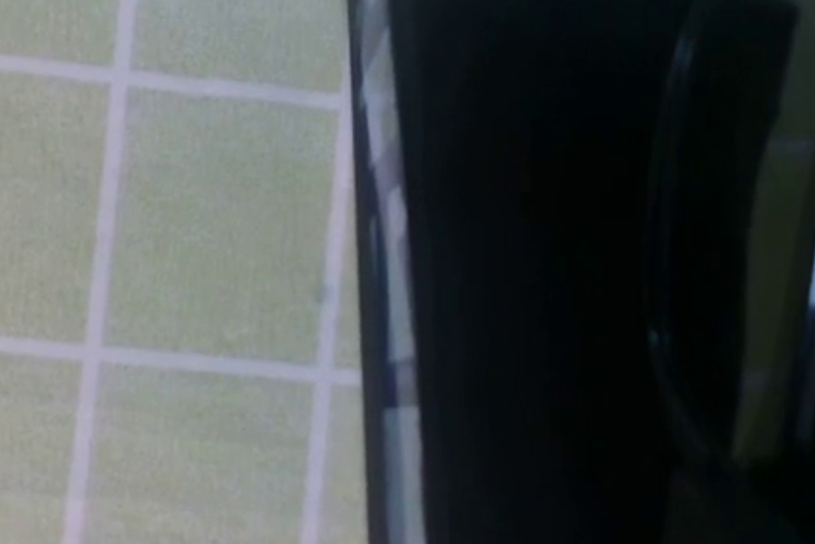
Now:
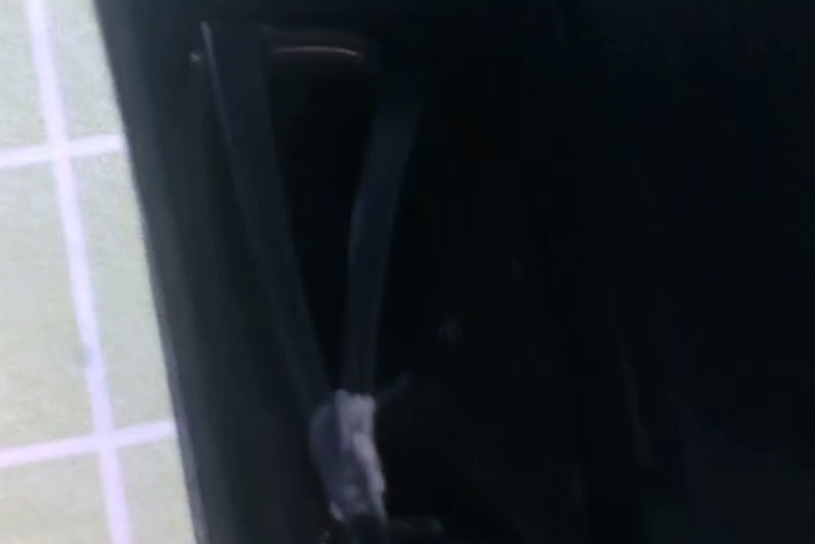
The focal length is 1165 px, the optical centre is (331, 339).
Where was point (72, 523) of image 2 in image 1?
[276, 440]
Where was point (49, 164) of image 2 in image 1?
[336, 112]
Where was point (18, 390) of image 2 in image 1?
[258, 307]
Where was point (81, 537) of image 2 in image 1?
[281, 455]
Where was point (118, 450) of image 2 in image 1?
[332, 387]
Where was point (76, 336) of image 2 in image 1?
[321, 273]
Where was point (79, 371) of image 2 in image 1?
[317, 305]
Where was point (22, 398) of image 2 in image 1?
[260, 315]
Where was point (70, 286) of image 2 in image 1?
[327, 226]
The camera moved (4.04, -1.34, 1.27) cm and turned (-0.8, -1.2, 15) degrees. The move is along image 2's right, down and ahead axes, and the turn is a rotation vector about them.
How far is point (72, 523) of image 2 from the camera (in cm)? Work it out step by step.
Match in image 1: (276, 440)
Lens distortion: small
Without the rotation = (276, 440) rotated by (0.8, 1.2, -15) degrees = (326, 431)
Disparity in x = 326 - 72 = 254 px
Pixels from centre = 326 - 331 = -5 px
Depth = (focal length * move right - pixels from centre * move ahead) / disparity = (1165 * 4.04 - (-5) * 1.27) / 254 = (4706.6 - (-6.35)) / 254 = 4712.95 / 254 = 18.6 cm
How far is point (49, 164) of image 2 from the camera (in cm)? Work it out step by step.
Match in image 1: (336, 112)
Lens distortion: small
Without the rotation = (336, 112) rotated by (0.8, 1.2, -15) degrees = (299, 99)
Disparity in x = 299 - 49 = 250 px
Pixels from centre = 299 - 331 = -32 px
Depth = (focal length * move right - pixels from centre * move ahead) / disparity = (1165 * 4.04 - (-32) * 1.27) / 250 = (4706.6 - (-40.64)) / 250 = 4747.24 / 250 = 19.0 cm
